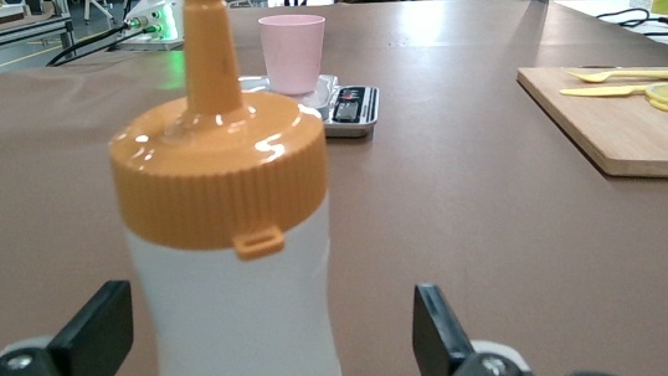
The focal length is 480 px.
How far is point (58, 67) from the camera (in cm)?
92.2
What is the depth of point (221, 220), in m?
0.095
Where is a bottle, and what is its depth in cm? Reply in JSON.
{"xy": [221, 169], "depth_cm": 9.3}
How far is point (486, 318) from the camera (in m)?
0.263
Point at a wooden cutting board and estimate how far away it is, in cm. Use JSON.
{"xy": [626, 135], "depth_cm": 44.9}
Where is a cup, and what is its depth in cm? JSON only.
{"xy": [293, 39], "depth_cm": 52.3}
